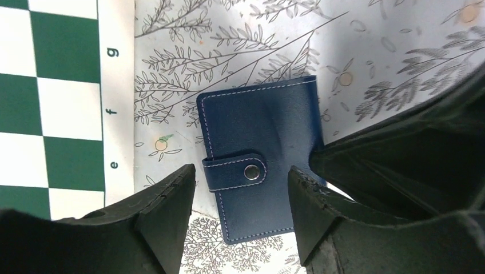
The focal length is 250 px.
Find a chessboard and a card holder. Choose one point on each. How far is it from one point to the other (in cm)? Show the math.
Chessboard: at (66, 128), depth ≈ 15.7 cm
Card holder: at (259, 119), depth ≈ 15.0 cm
Offset in the image plane ≈ 12.4 cm
Depth offset = 15.7 - 15.0 = 0.7 cm
Distance = sqrt(offset in the image plane^2 + depth offset^2) = sqrt(12.4^2 + 0.7^2) = 12.4 cm
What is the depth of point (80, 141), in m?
0.16
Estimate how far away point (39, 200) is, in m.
0.17
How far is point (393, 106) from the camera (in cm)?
17.1
